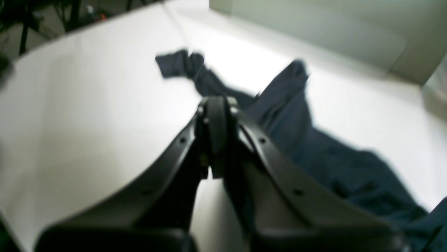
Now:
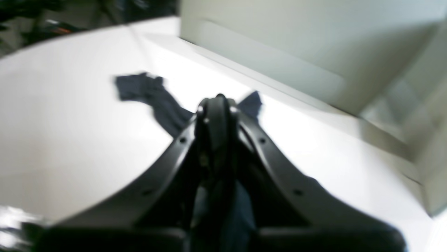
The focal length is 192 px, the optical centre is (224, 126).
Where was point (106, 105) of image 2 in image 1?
[151, 83]
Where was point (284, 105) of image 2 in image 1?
[333, 75]
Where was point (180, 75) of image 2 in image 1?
[218, 49]
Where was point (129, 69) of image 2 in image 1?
[168, 45]
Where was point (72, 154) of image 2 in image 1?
[126, 131]
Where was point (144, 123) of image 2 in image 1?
[187, 99]
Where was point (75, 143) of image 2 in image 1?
[128, 121]
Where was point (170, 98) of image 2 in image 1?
[211, 73]
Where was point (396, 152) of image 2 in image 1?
out of view
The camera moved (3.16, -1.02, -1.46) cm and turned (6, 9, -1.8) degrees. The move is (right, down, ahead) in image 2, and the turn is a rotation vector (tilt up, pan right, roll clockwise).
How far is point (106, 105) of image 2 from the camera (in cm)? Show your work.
Match in image 1: (151, 83)
Lens distortion: small
Corrected for the turn = (151, 83) rotated by (-6, -9, 1.8) degrees = (117, 98)
Parallax in x = 117 − 106 = 11 px
Pixels from centre = 117 − 224 = -107 px
Depth = (focal length × move right − pixels from centre × move ahead) ÷ parallax = (192 × 3.16 − (-107) × (-1.46)) ÷ 11 = (606.72 − 156.22) ÷ 11 = 450.5 ÷ 11 = 41.0 cm
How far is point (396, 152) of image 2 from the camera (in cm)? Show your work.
Match in image 1: out of view, so can't triangulate
Estimated depth ≈ 57.1 cm
